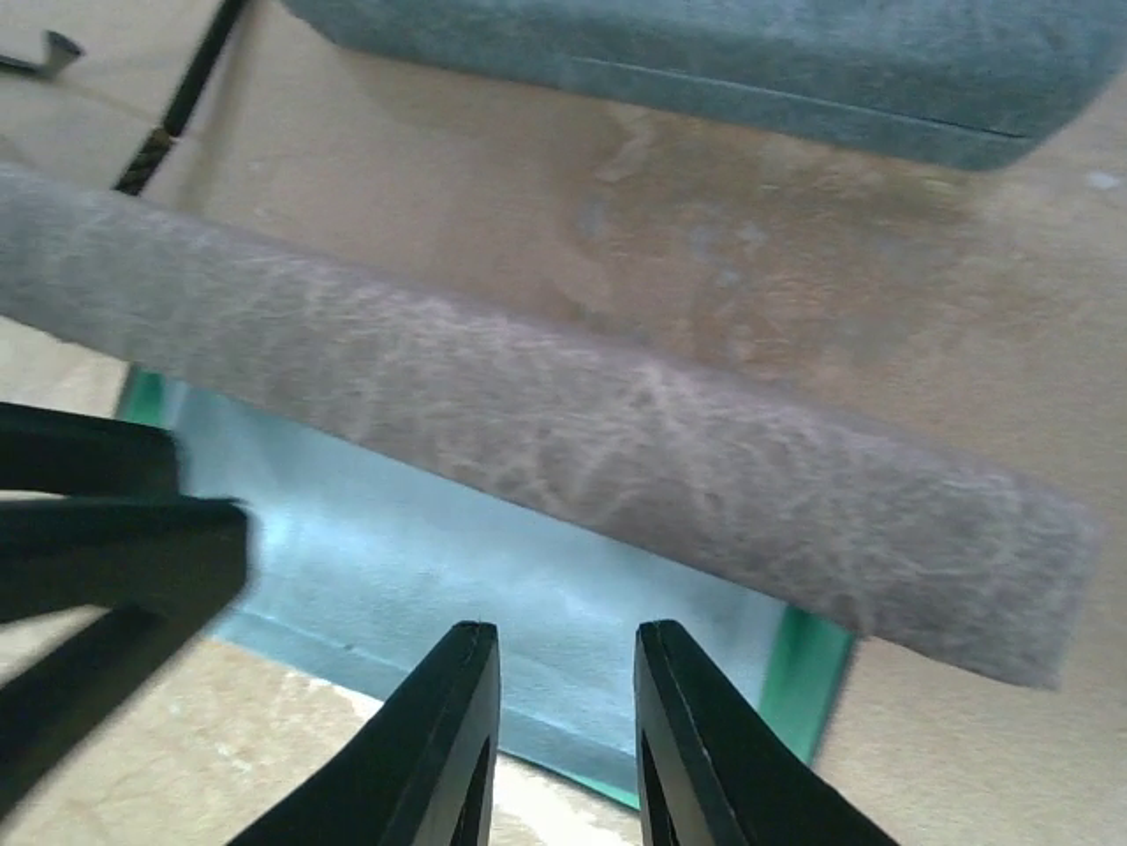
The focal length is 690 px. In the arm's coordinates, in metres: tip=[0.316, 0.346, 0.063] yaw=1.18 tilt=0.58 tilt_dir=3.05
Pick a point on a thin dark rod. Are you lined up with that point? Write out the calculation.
Thin dark rod: at (198, 76)
Going straight down, the gripper lands at: (614, 601)
Gap right in the picture ≈ -0.102 m
Gap up in the picture ≈ 0.124 m
Picture right, in the arm's axes = (cos(yaw), sin(yaw)) = (cos(1.18), sin(1.18)) = (0.381, 0.925)
Picture up, in the arm's axes = (-sin(yaw), cos(yaw)) = (-0.925, 0.381)
Move = gap right · picture right + gap up · picture up = -0.102 · (0.381, 0.925) + 0.124 · (-0.925, 0.381) = (-0.154, -0.047) m
Goal = tip + move = (0.316, 0.346) + (-0.154, -0.047) = (0.162, 0.299) m
Distance to move = √((-0.154)² + (-0.047)²) = 0.161 m
Lined up (within 0.02 m)? 0.161 ≥ 0.02, so no
